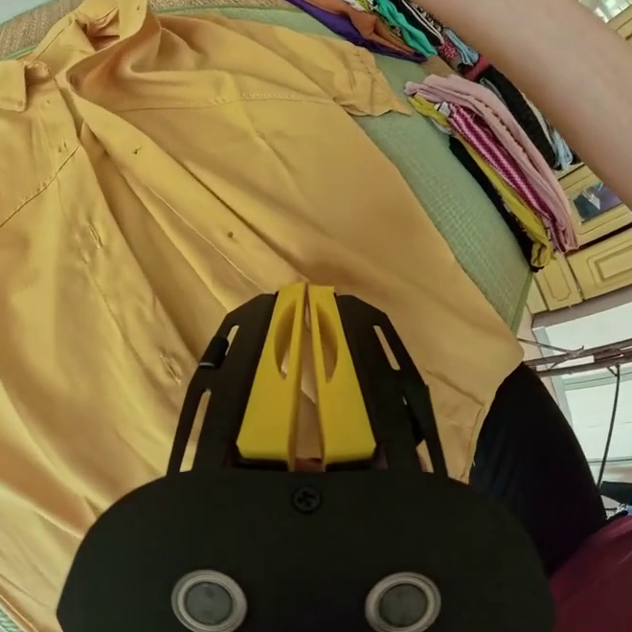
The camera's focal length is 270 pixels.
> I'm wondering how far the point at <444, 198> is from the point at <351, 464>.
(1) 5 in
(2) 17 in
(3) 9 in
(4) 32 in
2
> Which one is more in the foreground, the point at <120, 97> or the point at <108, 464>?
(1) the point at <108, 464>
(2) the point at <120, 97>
1
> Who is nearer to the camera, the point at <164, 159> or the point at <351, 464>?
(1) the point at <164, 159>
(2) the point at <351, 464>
2
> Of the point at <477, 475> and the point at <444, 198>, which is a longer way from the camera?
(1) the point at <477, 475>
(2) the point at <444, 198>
2
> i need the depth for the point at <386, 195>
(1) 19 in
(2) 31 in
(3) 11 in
3
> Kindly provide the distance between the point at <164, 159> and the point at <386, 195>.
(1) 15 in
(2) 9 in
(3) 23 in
2
